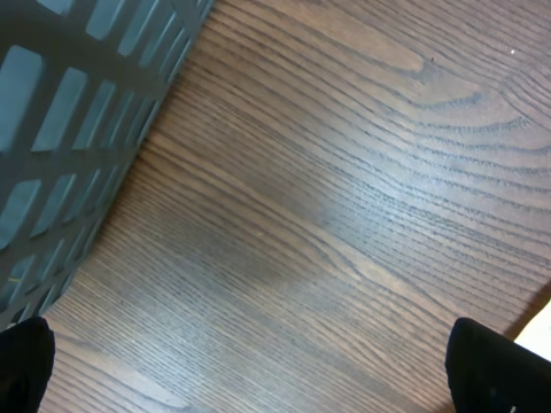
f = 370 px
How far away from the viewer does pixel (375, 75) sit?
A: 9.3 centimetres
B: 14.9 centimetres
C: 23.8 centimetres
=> C
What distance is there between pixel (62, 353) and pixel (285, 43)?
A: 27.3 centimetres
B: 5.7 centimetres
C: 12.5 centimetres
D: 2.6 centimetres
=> A
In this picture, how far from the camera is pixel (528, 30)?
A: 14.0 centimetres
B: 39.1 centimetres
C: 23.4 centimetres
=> C
